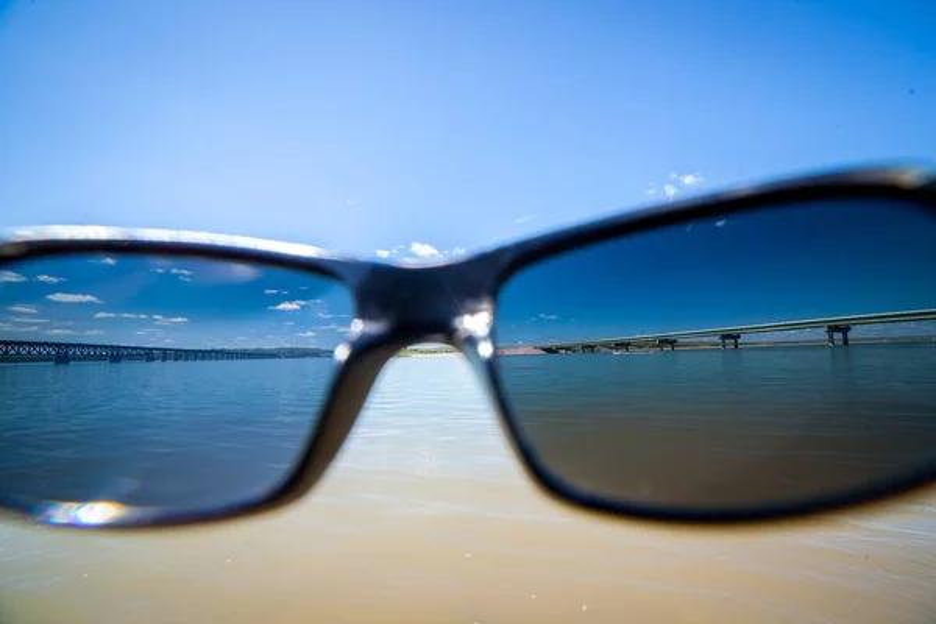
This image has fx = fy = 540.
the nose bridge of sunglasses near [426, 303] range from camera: 7.6 centimetres.
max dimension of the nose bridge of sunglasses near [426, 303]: 1.9 centimetres.
